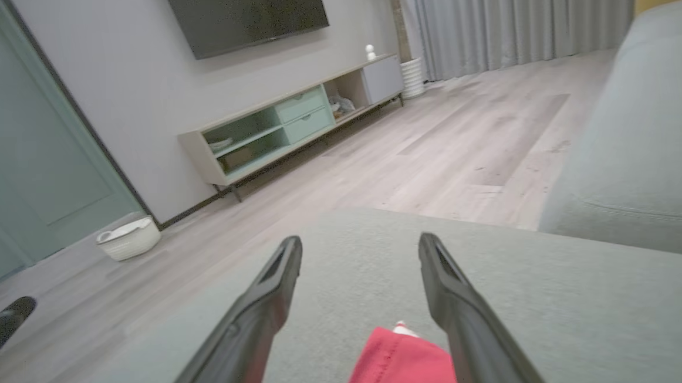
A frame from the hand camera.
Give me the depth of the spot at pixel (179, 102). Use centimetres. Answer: 195.2 centimetres
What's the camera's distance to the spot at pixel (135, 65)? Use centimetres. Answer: 178.9 centimetres
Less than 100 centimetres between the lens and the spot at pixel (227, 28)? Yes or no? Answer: no
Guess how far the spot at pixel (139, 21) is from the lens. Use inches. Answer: 70.6 inches
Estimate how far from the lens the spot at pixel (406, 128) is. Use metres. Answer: 2.221 metres
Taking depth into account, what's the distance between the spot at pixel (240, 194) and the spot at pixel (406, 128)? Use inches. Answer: 51.5 inches
